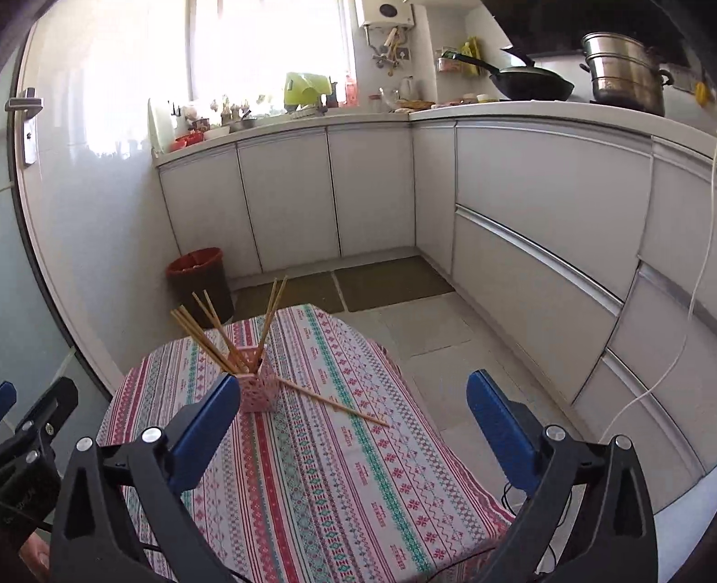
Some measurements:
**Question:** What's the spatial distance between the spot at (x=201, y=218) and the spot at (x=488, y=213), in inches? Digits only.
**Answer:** 46.9

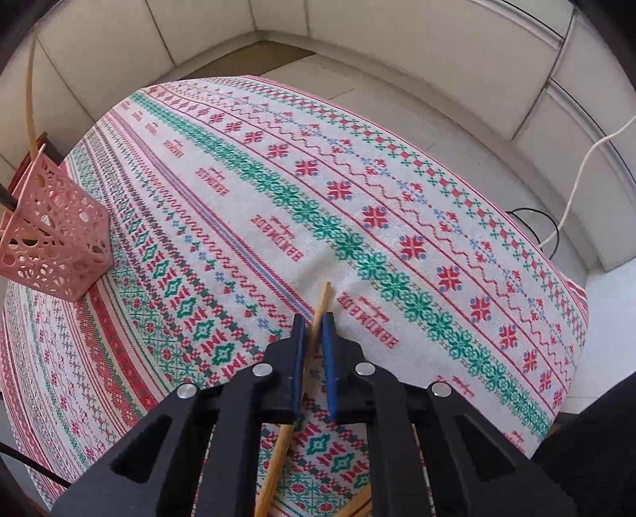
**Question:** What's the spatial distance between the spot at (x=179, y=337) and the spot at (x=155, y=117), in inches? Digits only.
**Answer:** 10.0

